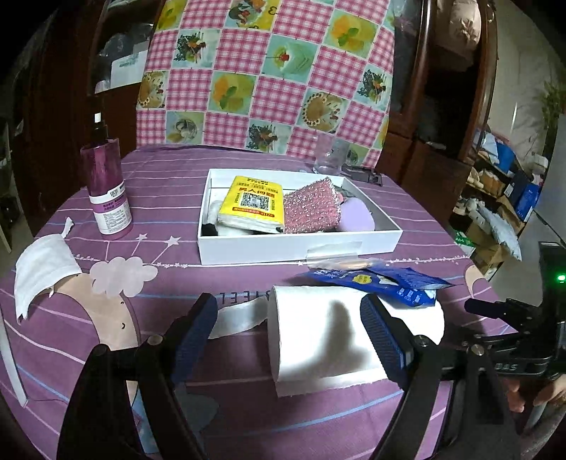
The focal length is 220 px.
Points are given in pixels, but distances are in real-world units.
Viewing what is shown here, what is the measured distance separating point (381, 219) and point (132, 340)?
14.15 inches

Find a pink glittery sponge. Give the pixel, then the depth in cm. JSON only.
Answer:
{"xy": [311, 207], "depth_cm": 27.0}

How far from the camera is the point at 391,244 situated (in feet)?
0.95

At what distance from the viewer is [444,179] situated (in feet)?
2.27

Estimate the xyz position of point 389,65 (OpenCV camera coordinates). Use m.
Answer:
(0.275, -0.463, 0.397)

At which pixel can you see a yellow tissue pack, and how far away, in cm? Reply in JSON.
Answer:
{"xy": [253, 203], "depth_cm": 23.4}

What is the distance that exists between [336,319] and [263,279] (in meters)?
0.11

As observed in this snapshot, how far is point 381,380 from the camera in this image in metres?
0.15

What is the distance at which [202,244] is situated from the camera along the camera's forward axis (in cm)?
20.9

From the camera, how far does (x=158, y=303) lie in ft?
0.57

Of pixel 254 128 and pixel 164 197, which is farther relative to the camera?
pixel 254 128

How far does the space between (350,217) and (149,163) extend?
0.50 metres

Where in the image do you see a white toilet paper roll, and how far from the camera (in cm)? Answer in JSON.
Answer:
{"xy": [318, 335], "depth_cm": 12.0}

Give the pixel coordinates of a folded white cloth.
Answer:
(42,268)

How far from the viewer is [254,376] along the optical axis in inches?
5.59

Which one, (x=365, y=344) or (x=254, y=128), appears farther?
(x=254, y=128)

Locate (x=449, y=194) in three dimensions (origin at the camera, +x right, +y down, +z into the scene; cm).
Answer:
(70.5, -18.7, 74.3)

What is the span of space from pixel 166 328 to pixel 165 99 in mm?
592

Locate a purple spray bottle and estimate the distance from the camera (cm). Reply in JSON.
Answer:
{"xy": [105, 187], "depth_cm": 18.9}

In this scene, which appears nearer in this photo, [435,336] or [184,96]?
[435,336]

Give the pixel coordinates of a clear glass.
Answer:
[330, 153]

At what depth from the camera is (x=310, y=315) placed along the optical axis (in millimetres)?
129

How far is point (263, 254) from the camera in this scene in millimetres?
237
